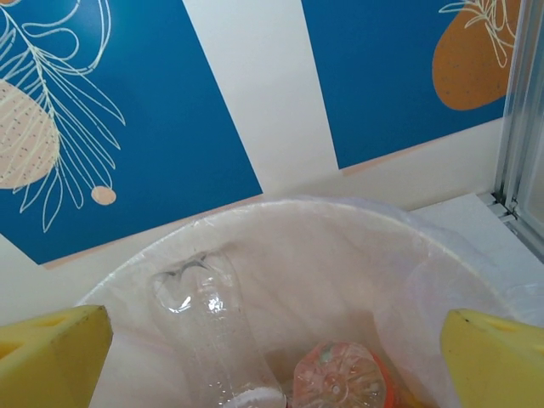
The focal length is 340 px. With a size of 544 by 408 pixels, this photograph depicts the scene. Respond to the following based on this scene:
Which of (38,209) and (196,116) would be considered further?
(38,209)

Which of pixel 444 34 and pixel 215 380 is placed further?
pixel 444 34

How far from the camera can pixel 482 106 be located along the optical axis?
47.5 centimetres

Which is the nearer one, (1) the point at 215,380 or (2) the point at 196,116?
(1) the point at 215,380

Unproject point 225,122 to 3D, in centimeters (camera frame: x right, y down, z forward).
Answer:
(-6.0, -10.9, 45.1)

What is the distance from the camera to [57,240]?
0.549 metres

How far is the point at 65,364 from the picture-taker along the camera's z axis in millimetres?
77

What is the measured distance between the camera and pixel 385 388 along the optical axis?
7.63 inches

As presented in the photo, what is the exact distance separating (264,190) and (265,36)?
224 mm

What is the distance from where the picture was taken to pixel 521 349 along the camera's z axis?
0.221 ft

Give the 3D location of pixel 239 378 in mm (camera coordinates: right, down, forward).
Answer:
(-22, 123, 233)

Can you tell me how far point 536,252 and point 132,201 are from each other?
1.987 ft

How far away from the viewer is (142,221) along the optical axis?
542 mm

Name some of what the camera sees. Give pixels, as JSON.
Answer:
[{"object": "clear bottle", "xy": [213, 323]}]

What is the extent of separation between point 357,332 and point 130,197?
387 millimetres

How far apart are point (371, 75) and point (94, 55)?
0.337 m

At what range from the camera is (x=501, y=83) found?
45.6 cm

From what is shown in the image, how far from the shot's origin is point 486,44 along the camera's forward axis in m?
0.421
